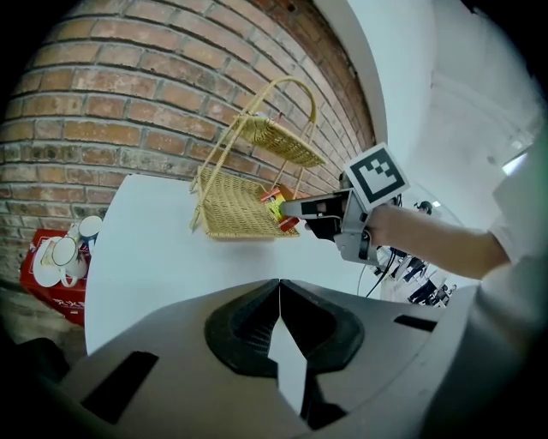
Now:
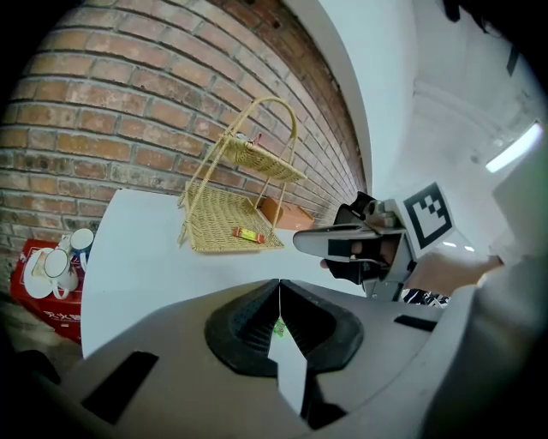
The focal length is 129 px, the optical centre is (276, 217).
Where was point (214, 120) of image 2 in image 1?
[228, 103]
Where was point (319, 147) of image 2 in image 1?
[335, 135]
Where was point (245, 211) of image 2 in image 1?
[258, 198]
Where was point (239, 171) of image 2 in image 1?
[253, 156]
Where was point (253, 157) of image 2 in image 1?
[273, 136]
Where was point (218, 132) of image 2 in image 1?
[233, 115]
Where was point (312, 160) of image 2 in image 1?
[328, 148]
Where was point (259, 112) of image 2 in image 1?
[274, 96]
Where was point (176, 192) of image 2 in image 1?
[188, 177]
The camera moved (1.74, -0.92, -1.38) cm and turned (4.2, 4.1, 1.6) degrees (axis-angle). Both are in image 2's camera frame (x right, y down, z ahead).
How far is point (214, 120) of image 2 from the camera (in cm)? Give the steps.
Same point in image 1: (228, 103)
Lens distortion: too large to triangulate
Depth: about 28.6 cm
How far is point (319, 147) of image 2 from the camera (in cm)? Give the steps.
Same point in image 1: (335, 135)
Lens distortion: too large to triangulate
Depth: about 62.2 cm
